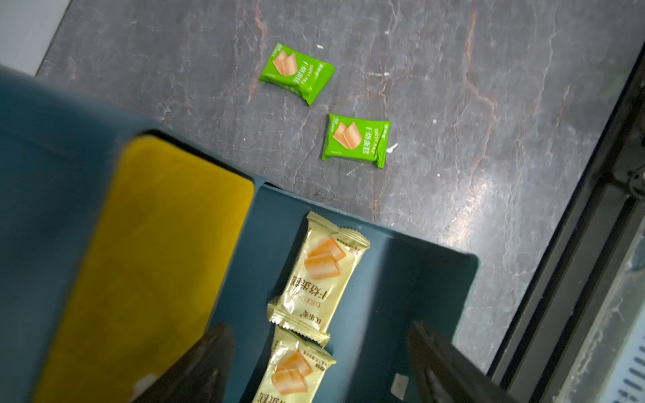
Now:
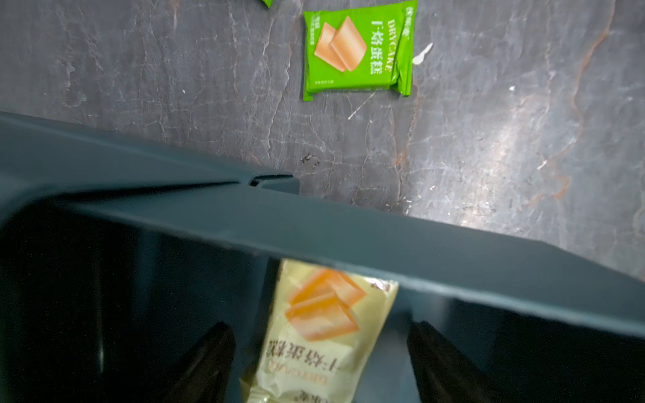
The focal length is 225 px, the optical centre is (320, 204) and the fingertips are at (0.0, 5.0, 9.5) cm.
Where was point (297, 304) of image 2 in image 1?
[311, 257]
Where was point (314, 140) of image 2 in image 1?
[324, 183]
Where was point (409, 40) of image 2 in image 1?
[385, 140]
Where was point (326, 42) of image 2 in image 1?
[340, 131]
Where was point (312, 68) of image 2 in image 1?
[330, 143]
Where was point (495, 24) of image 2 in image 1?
[430, 141]
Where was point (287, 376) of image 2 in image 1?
[298, 300]
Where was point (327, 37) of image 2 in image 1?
[341, 129]
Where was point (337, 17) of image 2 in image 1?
[348, 121]
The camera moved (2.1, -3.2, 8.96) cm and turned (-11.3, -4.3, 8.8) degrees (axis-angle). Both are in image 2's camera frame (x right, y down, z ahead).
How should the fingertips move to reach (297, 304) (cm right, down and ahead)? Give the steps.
Same point in image 1: (311, 257)
Lens distortion: small
Corrected for the turn = (311, 257) rotated by (11.3, 4.3, -8.8) degrees = (333, 211)
Disparity in y = 211 - 304 = -93 px
Pixels from centre = 211 - 204 = 7 px
Depth = (focal length * move down - pixels from centre * move ahead) / disparity = (225 * (-3.2) - 7 * 8.96) / (-93) = (-720 - 62.72) / (-93) = -782.72 / (-93) = 8.4 cm
Right of the camera ≈ -0.9 cm
Down from the camera ≈ 3.5 cm
Offset = (right, down, depth) - fingertips = (-0.9, 3.5, 8.4) - (0.0, 5.0, 9.5) = (-0.9, -1.5, -1.1) cm
Between the fingers? no
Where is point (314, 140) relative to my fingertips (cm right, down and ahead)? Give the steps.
Same point in image 1: (324, 183)
Lens distortion: small
Corrected for the turn = (324, 183) rotated by (11.3, 4.3, -8.8) degrees = (335, 135)
Disparity in x = 335 - 314 = 21 px
Pixels from centre = 335 - 320 = 15 px
Depth = (focal length * move right - pixels from centre * move ahead) / disparity = (225 * 2.1 - 15 * 8.96) / 21 = (472.5 - 134.4) / 21 = 338.1 / 21 = 16.1 cm
Right of the camera ≈ -0.4 cm
Down from the camera ≈ -4.3 cm
Offset = (right, down, depth) - fingertips = (-0.4, -4.3, 16.1) - (0.0, 5.0, 9.5) = (-0.4, -9.3, 6.6) cm
Between the fingers? no
